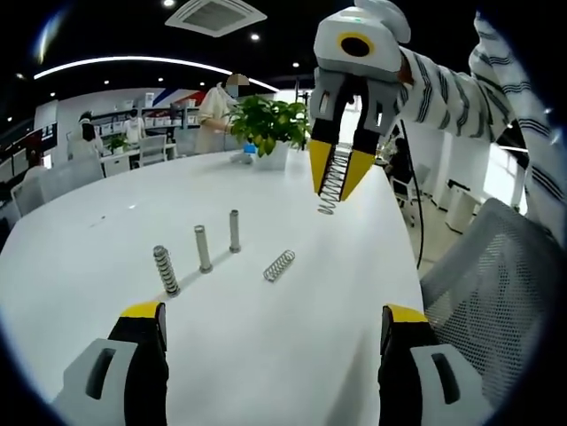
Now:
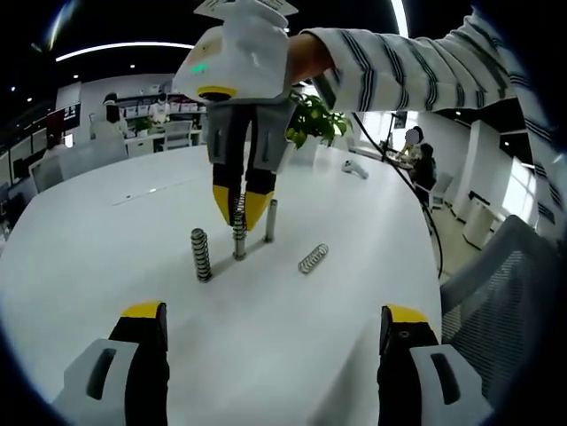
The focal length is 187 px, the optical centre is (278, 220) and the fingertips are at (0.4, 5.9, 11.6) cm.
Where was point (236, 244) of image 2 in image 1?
[202, 257]
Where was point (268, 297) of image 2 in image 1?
[234, 306]
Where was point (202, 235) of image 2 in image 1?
[163, 252]
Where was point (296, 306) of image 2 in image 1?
[262, 313]
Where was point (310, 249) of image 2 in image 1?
[276, 256]
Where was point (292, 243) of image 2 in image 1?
[259, 252]
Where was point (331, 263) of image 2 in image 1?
[299, 269]
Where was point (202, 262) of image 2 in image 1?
[168, 277]
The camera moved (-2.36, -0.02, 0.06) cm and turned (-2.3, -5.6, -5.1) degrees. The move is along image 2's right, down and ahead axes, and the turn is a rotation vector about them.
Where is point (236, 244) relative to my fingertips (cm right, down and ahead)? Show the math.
In image 1: (202, 257)
Lens distortion: too large to triangulate
Estimated depth ≈ 20.7 cm
Right of the camera = (x − centre x) × depth / focal length = (236 − 278) × 20.7 / 187 = -4.6 cm
Down from the camera = (y − centre y) × depth / focal length = (244 − 220) × 20.7 / 187 = 2.7 cm
From the fingertips = (right, down, depth) − fingertips = (-4.6, 2.7, 20.7) − (0.4, 5.9, 11.6) = (-5.0, -3.2, 9.1) cm
Would closing now pinch that exact spot? no
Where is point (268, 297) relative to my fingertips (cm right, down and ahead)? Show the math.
In image 1: (234, 306)
Lens distortion: too large to triangulate
Estimated depth ≈ 17.4 cm
Right of the camera ≈ -1.0 cm
Down from the camera ≈ 7.6 cm
From the fingertips = (right, down, depth) − fingertips = (-1.0, 7.6, 17.4) − (0.4, 5.9, 11.6) = (-1.4, 1.7, 5.8) cm
Would closing now pinch that exact spot? no
